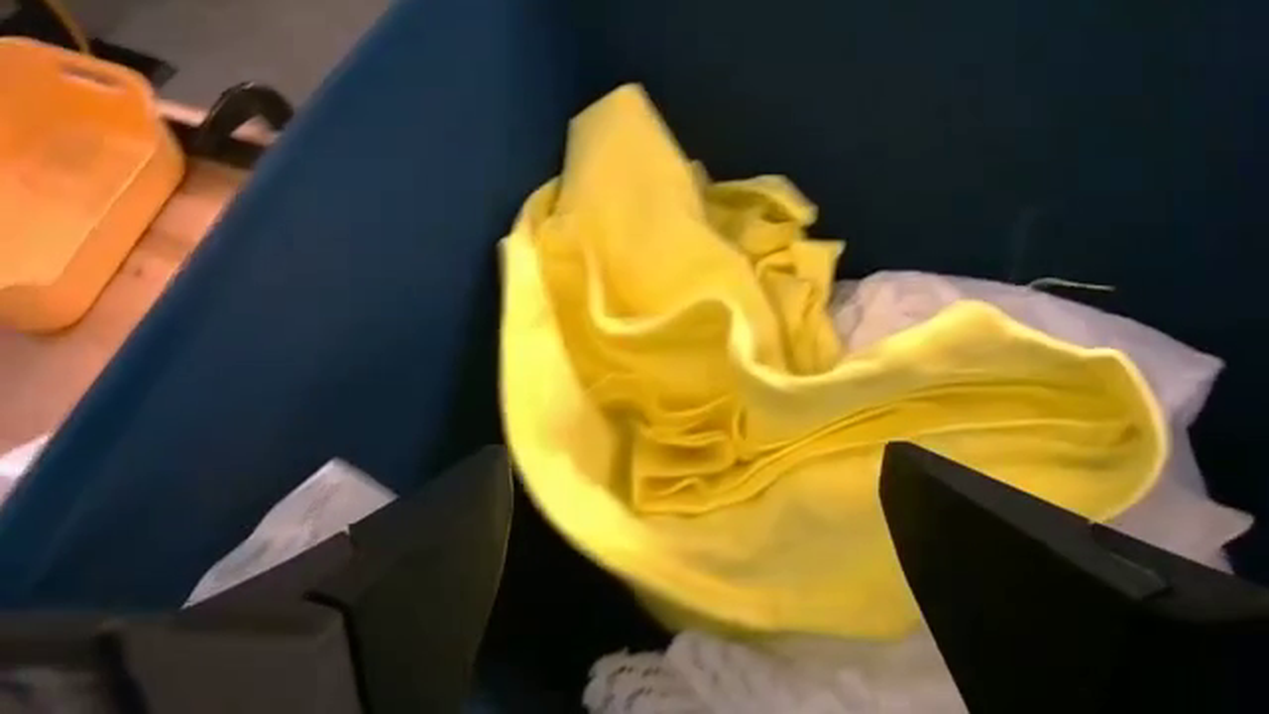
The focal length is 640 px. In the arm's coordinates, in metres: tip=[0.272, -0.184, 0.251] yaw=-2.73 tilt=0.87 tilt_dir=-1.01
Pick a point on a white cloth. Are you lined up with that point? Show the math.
White cloth: at (796, 673)
Spot straight below the gripper: (740, 582)
Offset right in the picture ~ 0.017 m
Offset up in the picture ~ -0.027 m
Picture right, in the arm's axes = (cos(yaw), sin(yaw)) = (cos(-2.73), sin(-2.73)) = (-0.916, -0.400)
Picture up, in the arm's axes = (-sin(yaw), cos(yaw)) = (0.400, -0.916)
Move = offset right * picture right + offset up * picture up = 0.017 * (-0.916, -0.400) + (-0.027) * (0.400, -0.916) = (-0.026, 0.018) m
New position = tip + move = (0.272, -0.184) + (-0.026, 0.018) = (0.246, -0.166) m
Length of the move = sqrt((-0.026)**2 + 0.018**2) = 0.032 m
Lined up (within 0.02 m)? 0.032 >= 0.02, so no
